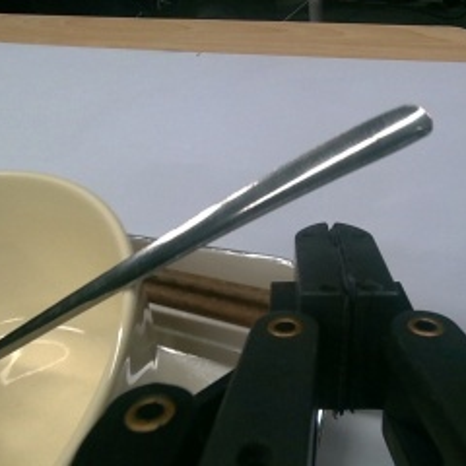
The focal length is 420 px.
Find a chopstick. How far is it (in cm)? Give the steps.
Position in the image: (228, 301)
Opposite edges: (201, 314), (209, 278)
Apparent size = √((209 - 201)² + (314 - 278)²) = 37 px
Physical size ≈ 1.4 cm
Depth = focal length · physical size / apparent size = 420 · 1.4 / 37 = 15.9 cm
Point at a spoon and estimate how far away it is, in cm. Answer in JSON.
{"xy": [399, 127], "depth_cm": 8.2}
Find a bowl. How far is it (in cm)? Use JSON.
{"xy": [2, 237], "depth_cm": 13.7}
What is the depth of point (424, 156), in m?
0.220
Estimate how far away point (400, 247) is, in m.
0.183
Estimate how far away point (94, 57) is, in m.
0.319
